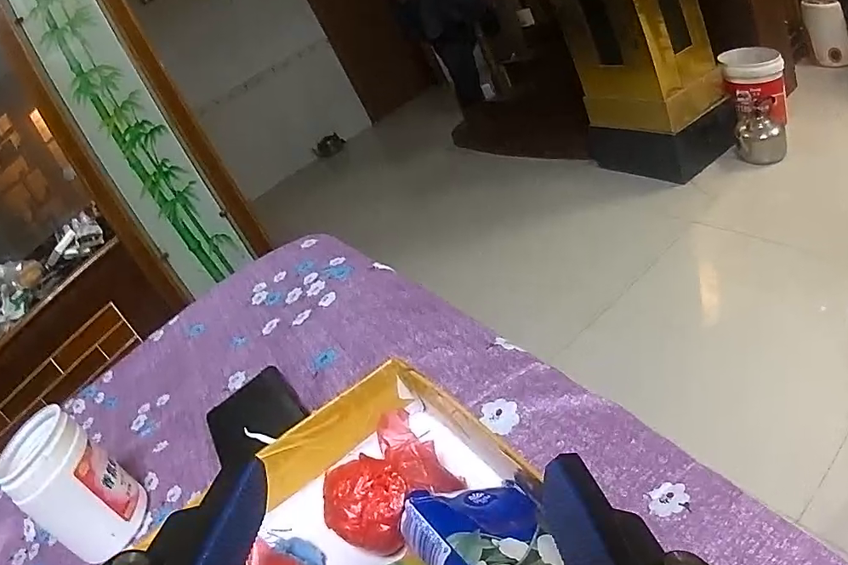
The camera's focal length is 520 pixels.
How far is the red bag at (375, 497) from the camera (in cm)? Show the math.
Actual size ~ 6.4 cm
Endpoints: (338, 534), (431, 443)
Apparent size = sqrt((431 - 338)**2 + (534 - 443)**2) = 130 px
Distance = focal length * actual size / apparent size = 520 * 6.4 / 130 = 25.6 cm
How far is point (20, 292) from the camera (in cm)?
102.2
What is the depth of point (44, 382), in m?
1.03
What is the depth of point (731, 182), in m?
1.65
